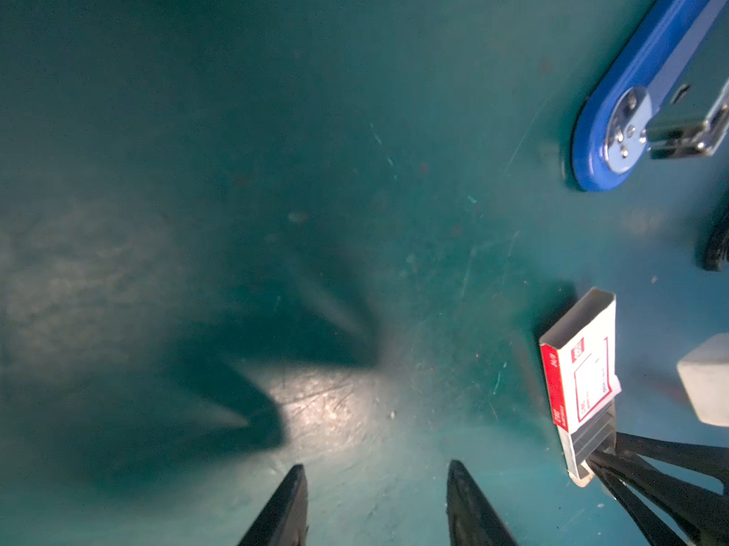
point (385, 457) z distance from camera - 12.3 centimetres
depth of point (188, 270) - 7.8 centimetres
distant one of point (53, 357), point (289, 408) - Point (289, 408)
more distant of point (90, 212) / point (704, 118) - Point (704, 118)
